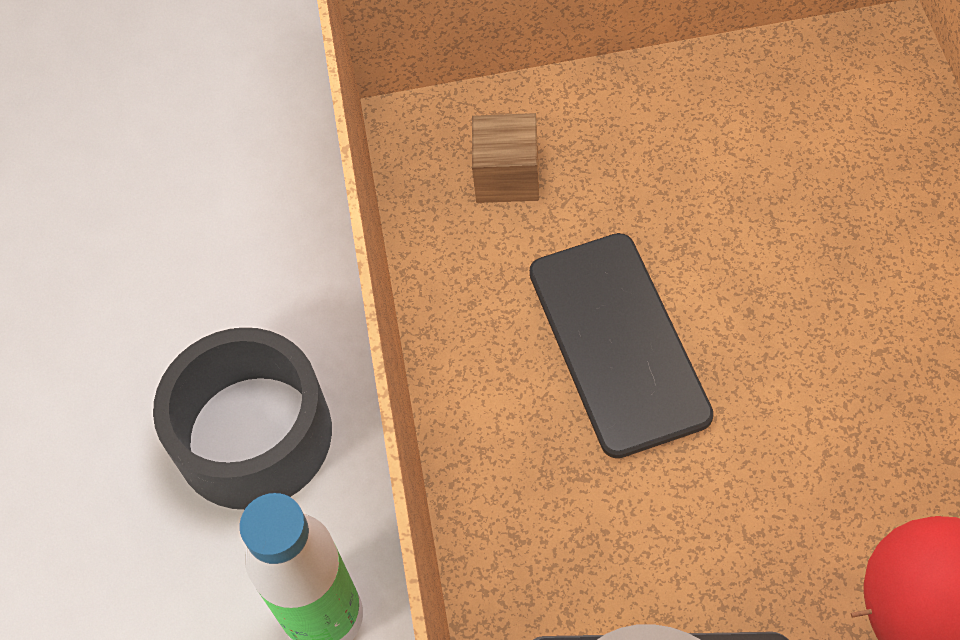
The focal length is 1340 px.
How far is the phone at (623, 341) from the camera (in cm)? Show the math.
True size ≈ 6.9 cm
Edge pixels: (567, 366), (671, 322)
Size in pixels = sqrt((671 - 567)^2 + (366 - 322)^2) = 113 px
Distance = focal length * true size / size in pixels = 1340 * 6.9 / 113 = 81.8 cm
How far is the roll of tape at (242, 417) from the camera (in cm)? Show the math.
True size ≈ 9.2 cm
Edge pixels: (165, 448), (320, 388)
Size in pixels = sqrt((320 - 165)^2 + (448 - 388)^2) = 166 px
Distance = focal length * true size / size in pixels = 1340 * 9.2 / 166 = 74.3 cm
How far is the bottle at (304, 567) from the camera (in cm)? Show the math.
True size ≈ 4.3 cm
Edge pixels: (258, 592), (338, 551)
Size in pixels = sqrt((338 - 258)^2 + (592 - 551)^2) = 90 px
Distance = focal length * true size / size in pixels = 1340 * 4.3 / 90 = 64.0 cm
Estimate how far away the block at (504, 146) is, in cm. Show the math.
True size ≈ 5.5 cm
Edge pixels: (503, 114), (506, 201)
Size in pixels = sqrt((506 - 503)^2 + (201 - 114)^2) = 87 px
Distance = focal length * true size / size in pixels = 1340 * 5.5 / 87 = 84.7 cm
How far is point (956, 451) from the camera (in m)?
0.76
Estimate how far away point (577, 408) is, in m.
0.79
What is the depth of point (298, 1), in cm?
96.5
